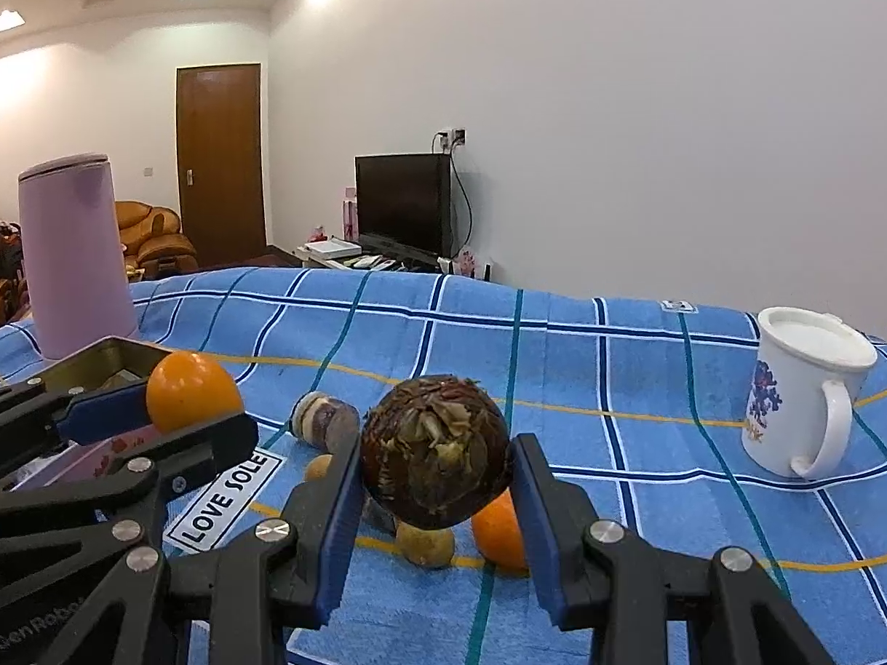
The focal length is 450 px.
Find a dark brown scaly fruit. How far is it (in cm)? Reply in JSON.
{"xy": [436, 458], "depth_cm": 9.9}
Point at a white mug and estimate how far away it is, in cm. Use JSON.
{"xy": [812, 369], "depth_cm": 19.8}
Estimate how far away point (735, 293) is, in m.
1.040
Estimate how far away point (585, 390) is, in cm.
34.5
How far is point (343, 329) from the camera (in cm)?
40.8
